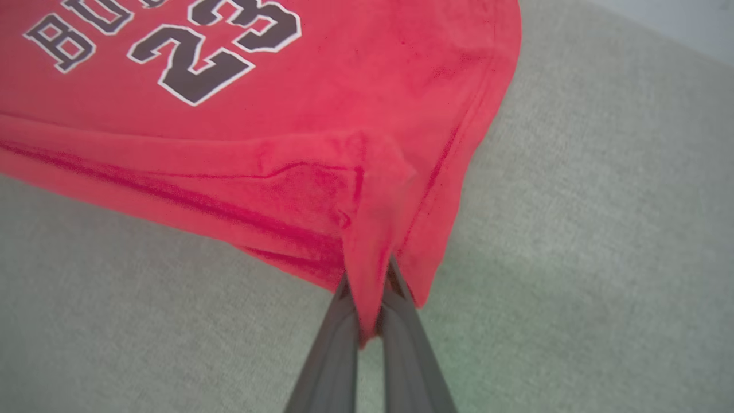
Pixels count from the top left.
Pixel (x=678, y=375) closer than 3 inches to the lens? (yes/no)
No.
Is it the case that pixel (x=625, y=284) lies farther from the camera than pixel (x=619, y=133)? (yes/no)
No.
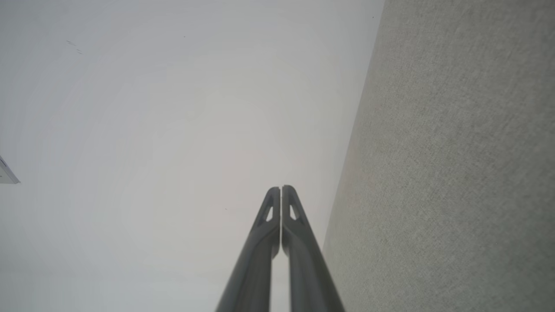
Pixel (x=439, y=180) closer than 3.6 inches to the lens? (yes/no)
No.
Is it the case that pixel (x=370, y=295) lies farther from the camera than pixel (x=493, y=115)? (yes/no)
Yes.
